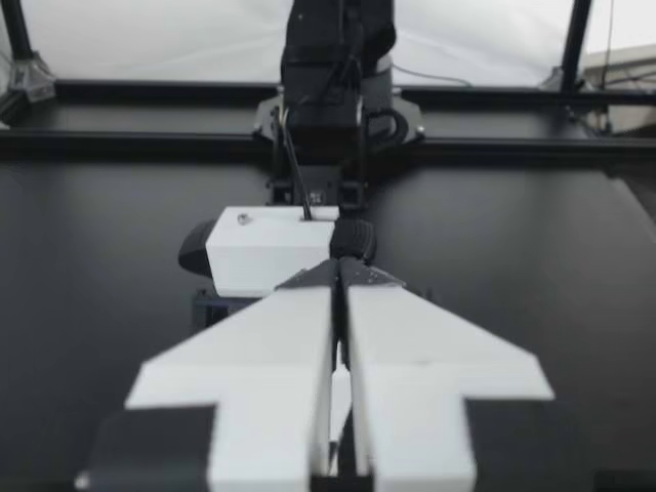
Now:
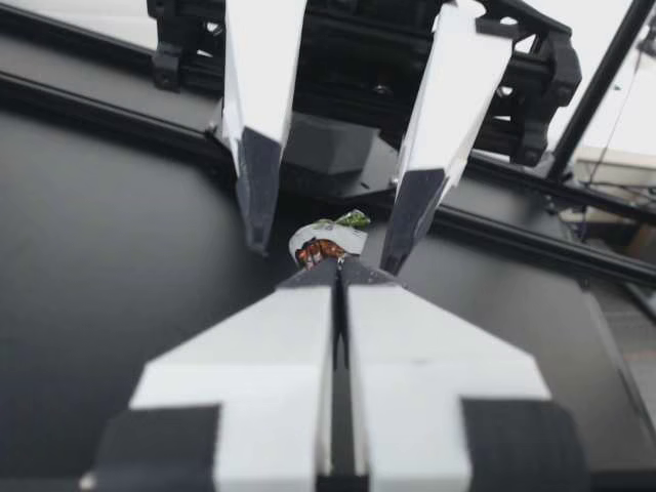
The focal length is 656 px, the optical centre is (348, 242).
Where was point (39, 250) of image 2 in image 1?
[152, 254]
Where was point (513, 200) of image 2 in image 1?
[537, 118]
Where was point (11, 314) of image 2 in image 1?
[147, 301]
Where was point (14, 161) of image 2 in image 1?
[114, 196]
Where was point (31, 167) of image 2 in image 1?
[127, 197]
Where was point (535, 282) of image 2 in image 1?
[563, 180]
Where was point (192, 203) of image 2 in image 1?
[257, 192]
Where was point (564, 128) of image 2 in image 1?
[564, 41]
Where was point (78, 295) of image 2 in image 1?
[190, 278]
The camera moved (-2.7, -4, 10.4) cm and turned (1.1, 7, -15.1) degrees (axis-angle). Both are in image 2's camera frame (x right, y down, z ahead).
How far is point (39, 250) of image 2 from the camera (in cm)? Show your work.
Match in image 1: (152, 254)
Lens distortion: small
With the camera's turn undone = (152, 254) rotated by (-1.1, -7, 15.1) degrees = (64, 203)
Disparity in y = 203 - 250 = -47 px
Pixels from centre = 203 - 242 = -39 px
Depth = (focal length × move down - pixels from centre × move ahead) / disparity = (656 × (-4) - (-39) × 10.4) / (-47) = (-2624 - (-405.6)) / (-47) = -2218.4 / (-47) = 47.2 cm
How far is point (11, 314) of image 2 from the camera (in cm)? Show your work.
Match in image 1: (147, 301)
Lens distortion: small
With the camera's turn undone = (147, 301) rotated by (-1.1, -7, 15.1) degrees = (45, 249)
Disparity in y = 249 - 314 = -65 px
Pixels from centre = 249 - 242 = 7 px
Depth = (focal length × move down - pixels from centre × move ahead) / disparity = (656 × (-4) - 7 × 10.4) / (-65) = (-2624 - 72.8) / (-65) = -2696.8 / (-65) = 41.5 cm
